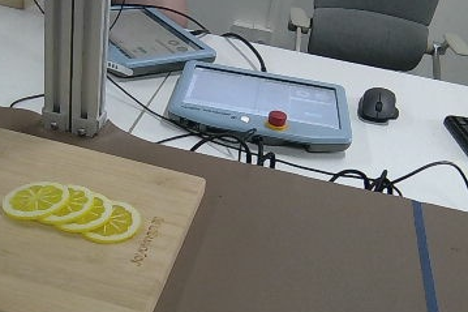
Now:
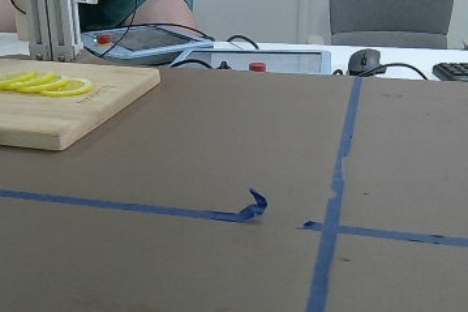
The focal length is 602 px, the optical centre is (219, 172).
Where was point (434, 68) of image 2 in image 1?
[447, 122]
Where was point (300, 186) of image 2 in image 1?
out of view
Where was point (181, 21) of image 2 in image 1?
[172, 3]
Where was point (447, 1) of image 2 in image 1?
out of view
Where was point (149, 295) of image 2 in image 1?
out of view
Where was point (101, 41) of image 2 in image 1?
hidden
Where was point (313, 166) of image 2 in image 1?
out of view
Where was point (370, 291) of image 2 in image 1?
out of view
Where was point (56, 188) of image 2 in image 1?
out of view
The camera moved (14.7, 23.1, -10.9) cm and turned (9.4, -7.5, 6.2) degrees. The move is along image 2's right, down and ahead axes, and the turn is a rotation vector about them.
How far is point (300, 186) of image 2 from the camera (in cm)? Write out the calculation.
In image 1: out of view, so can't triangulate
Depth by eye: about 46.0 cm
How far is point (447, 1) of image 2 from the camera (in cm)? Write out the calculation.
In image 1: out of view, so can't triangulate
Depth by eye: about 214.1 cm
